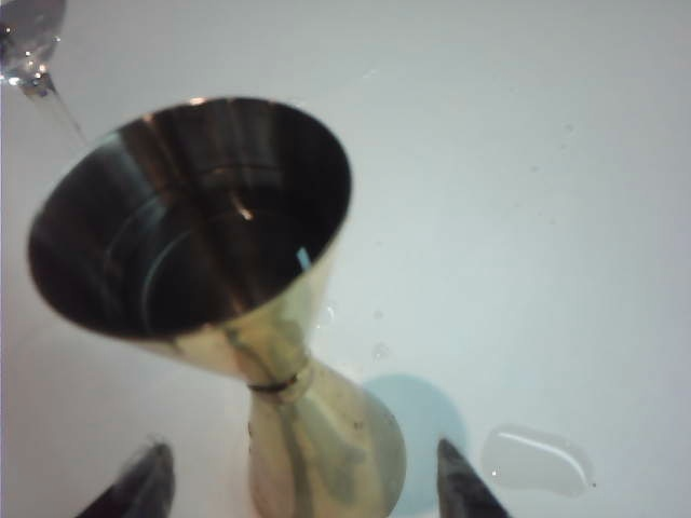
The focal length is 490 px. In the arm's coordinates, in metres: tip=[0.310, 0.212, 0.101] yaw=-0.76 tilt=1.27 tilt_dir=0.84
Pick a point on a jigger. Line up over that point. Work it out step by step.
Jigger: at (217, 292)
Going straight down, the gripper lands at: (305, 448)
Gap right in the picture ≈ -0.013 m
Gap up in the picture ≈ 0.018 m
Picture right, in the arm's axes = (cos(yaw), sin(yaw)) = (cos(-0.76), sin(-0.76)) = (0.725, -0.689)
Picture up, in the arm's axes = (-sin(yaw), cos(yaw)) = (0.689, 0.725)
Move = gap right × picture right + gap up × picture up = -0.013 × (0.725, -0.689) + 0.018 × (0.689, 0.725) = (0.003, 0.022) m
Target = tip + move = (0.310, 0.212) + (0.003, 0.022) = (0.313, 0.234) m
Length of the move = √(0.003² + 0.022²) = 0.022 m
Lined up before the move (within 0.02 m)? 0.022 ≥ 0.02, so no
